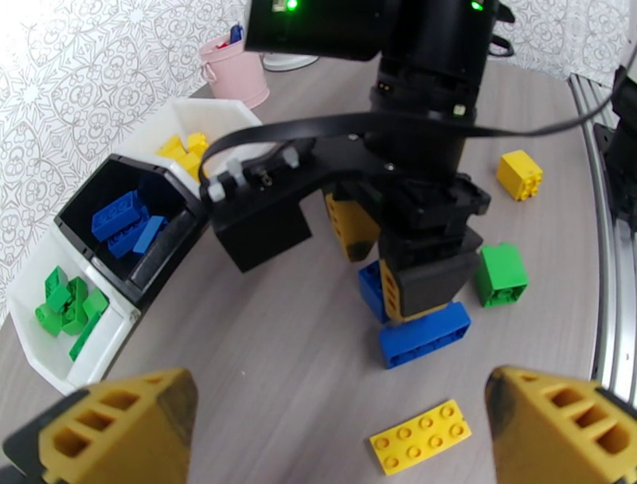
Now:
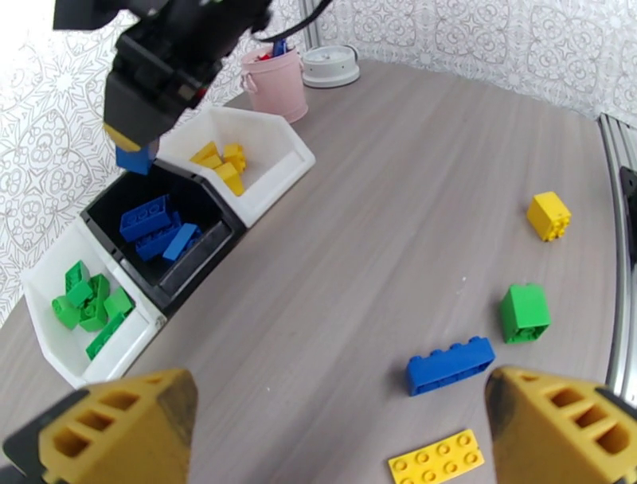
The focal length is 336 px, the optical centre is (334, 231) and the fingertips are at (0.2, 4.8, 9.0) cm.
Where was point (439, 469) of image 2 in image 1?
[423, 444]
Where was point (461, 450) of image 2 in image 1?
[445, 423]
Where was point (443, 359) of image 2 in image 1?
[416, 327]
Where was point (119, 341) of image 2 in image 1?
[97, 339]
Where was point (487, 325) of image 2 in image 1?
[461, 289]
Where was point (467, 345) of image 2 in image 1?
[441, 312]
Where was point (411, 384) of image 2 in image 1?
[385, 356]
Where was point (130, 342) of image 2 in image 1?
[108, 339]
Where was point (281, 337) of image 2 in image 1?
[252, 319]
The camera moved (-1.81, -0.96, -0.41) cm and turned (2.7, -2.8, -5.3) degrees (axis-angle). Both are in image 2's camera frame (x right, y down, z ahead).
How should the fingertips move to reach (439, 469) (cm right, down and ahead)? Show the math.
In image 1: (423, 444)
Lens distortion: too large to triangulate
Depth ≈ 17.5 cm
Right of the camera ≈ 7.2 cm
Down from the camera ≈ 16.5 cm
From the fingertips = (right, down, depth) − fingertips = (7.2, 16.5, 17.5) − (0.2, 4.8, 9.0) = (7.0, 11.7, 8.5) cm
Would closing now pinch that exact spot? no
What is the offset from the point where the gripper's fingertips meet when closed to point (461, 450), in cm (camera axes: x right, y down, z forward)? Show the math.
In image 1: (445, 423)
Lens distortion: too large to triangulate
Depth ≈ 18.1 cm
Right of the camera ≈ 8.9 cm
Down from the camera ≈ 15.5 cm
From the fingertips = (right, down, depth) − fingertips = (8.9, 15.5, 18.1) − (0.2, 4.8, 9.0) = (8.7, 10.7, 9.1) cm
Would closing now pinch that exact spot? no
